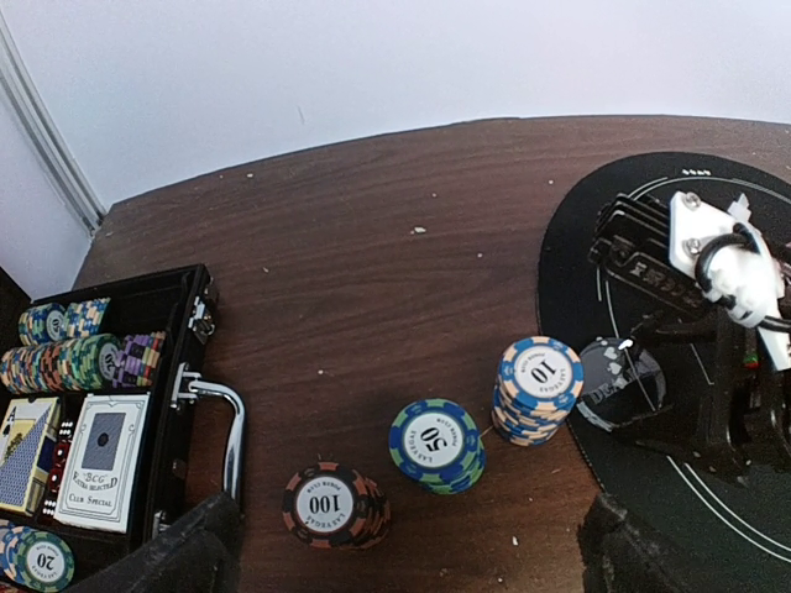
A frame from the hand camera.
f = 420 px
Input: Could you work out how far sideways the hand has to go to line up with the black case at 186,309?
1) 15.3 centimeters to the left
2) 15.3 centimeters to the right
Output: 1
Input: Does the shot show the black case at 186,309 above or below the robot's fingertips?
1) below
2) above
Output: 2
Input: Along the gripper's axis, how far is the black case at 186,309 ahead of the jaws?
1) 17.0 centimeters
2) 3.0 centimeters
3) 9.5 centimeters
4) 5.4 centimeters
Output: 1
